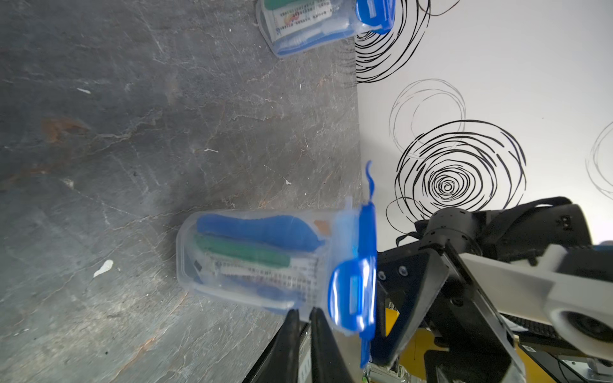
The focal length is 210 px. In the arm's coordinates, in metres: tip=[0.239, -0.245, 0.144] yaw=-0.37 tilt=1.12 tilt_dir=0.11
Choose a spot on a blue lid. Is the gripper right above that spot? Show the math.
Blue lid: at (382, 12)
Where the gripper would land: (145, 262)
Error right in the image ≈ 0.143 m
Error up in the image ≈ 0.210 m
Image right, in the arm's axes = (cos(yaw), sin(yaw)) = (cos(-0.37), sin(-0.37)) = (0.932, -0.362)
Image up, in the arm's axes = (-sin(yaw), cos(yaw)) = (0.362, 0.932)
Move = error right × image right + error up × image up = 0.143 × (0.932, -0.362) + 0.210 × (0.362, 0.932) = (0.209, 0.144) m
New position = tip + move = (0.239, -0.245) + (0.209, 0.144) = (0.448, -0.101) m
Distance to move = √(0.209² + 0.144²) = 0.254 m
Lined up (within 0.02 m)? 0.254 ≥ 0.02, so no
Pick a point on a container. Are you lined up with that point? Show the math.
Container: at (298, 24)
Where the gripper would land: (145, 262)
Error right in the image ≈ 0.136 m
Error up in the image ≈ 0.224 m
Image right, in the arm's axes = (cos(yaw), sin(yaw)) = (cos(-0.37), sin(-0.37)) = (0.932, -0.362)
Image up, in the arm's axes = (-sin(yaw), cos(yaw)) = (0.362, 0.932)
Move = error right × image right + error up × image up = 0.136 × (0.932, -0.362) + 0.224 × (0.362, 0.932) = (0.208, 0.160) m
New position = tip + move = (0.239, -0.245) + (0.208, 0.160) = (0.447, -0.085) m
Distance to move = √(0.208² + 0.160²) = 0.262 m
Lined up (within 0.02 m)? 0.262 ≥ 0.02, so no
